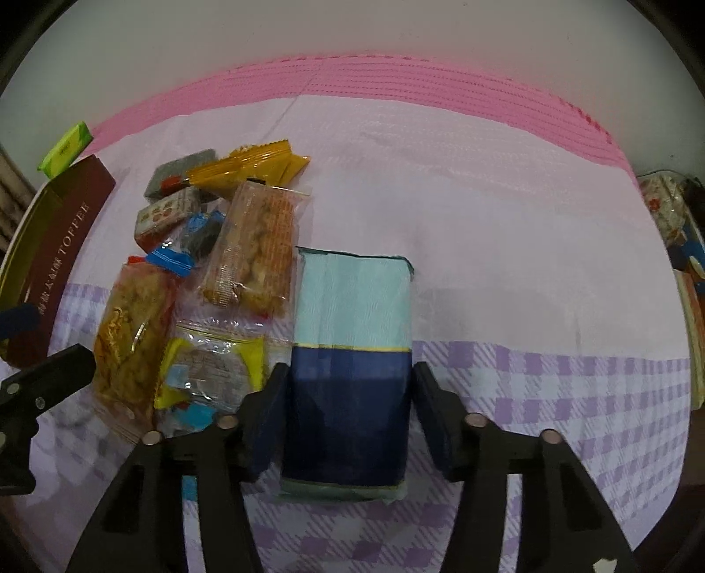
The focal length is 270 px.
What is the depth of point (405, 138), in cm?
19.7
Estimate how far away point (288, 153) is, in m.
0.152
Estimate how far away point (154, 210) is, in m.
0.145
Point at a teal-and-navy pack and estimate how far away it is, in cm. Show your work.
Position in the image: (353, 353)
Edge pixels: (289, 372), (410, 381)
Apparent size = sqrt((410 - 289)^2 + (381 - 372)^2) = 121 px
True size ≈ 5.0 cm
Depth = focal length * true size / apparent size = 270 * 5.0 / 121 = 11.2 cm
